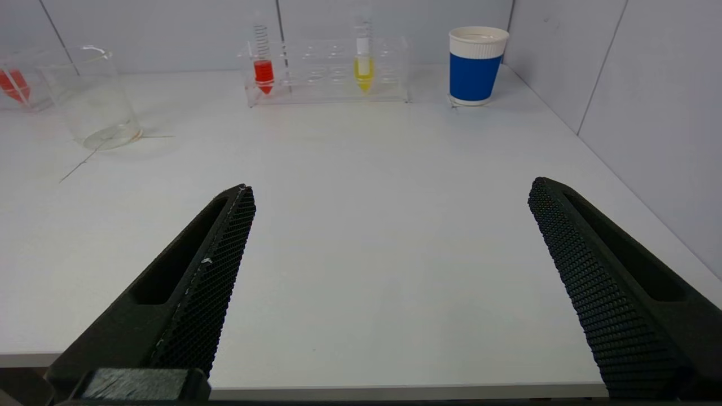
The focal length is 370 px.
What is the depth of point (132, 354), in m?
0.07
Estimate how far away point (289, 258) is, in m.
0.30
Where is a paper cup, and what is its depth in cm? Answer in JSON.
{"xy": [477, 43], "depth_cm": 45.9}
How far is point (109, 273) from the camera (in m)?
0.29
